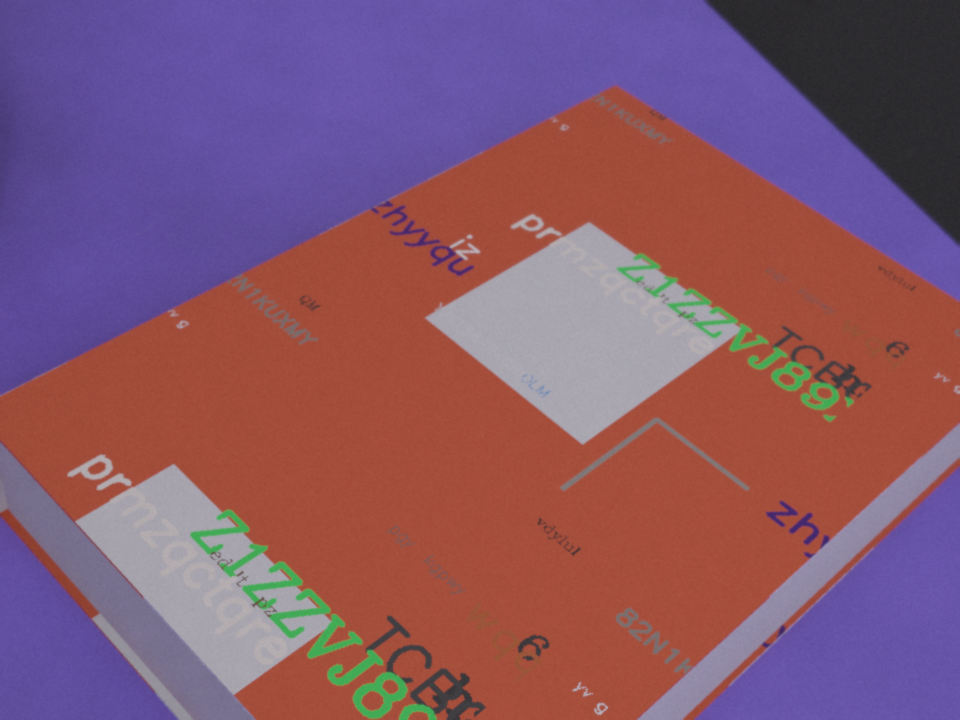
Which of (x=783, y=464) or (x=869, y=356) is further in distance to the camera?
(x=869, y=356)

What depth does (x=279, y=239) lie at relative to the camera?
14.47 inches

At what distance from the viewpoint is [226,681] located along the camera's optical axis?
0.763 ft

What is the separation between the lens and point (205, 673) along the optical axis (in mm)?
243

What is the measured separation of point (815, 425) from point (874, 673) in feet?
0.18

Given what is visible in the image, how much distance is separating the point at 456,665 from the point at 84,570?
8.3 centimetres

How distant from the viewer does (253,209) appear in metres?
0.38

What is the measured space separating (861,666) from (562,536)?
79 mm

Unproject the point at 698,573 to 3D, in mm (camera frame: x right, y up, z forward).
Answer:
(43, -42, 260)

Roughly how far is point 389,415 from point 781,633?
99 mm

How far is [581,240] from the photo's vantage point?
32.8 centimetres

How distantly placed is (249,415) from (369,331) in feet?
0.12

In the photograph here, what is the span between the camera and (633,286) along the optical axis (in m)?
0.32

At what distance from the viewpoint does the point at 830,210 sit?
1.328 feet

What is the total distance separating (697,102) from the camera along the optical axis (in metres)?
0.44

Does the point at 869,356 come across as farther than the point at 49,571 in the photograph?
Yes

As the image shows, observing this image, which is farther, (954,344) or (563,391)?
(954,344)

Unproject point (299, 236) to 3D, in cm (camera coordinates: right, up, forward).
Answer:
(-5.0, 3.4, 36.9)

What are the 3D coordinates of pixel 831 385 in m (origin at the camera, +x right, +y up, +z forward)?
(0.080, -0.006, 0.302)

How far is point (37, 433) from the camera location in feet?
0.88

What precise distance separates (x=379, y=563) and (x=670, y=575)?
0.06 m
